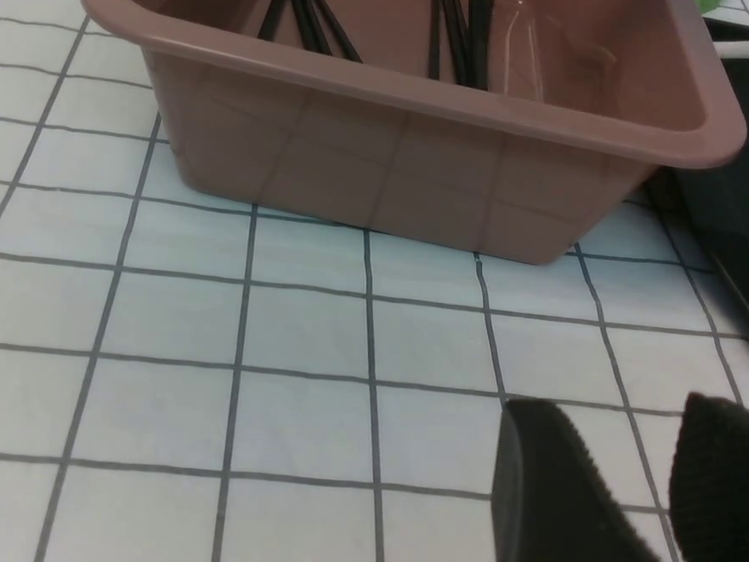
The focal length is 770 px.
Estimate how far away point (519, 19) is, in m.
0.49
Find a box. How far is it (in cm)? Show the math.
Location: (421, 172)
Edges: (158, 107), (740, 107)
Size in pixels = 740 - 158 = 582 px
Real size ≈ 21.7 cm
Depth = focal length * real size / size in pixels = 770 * 21.7 / 582 = 28.7 cm
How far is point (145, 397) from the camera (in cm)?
26.7
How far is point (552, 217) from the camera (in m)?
0.31
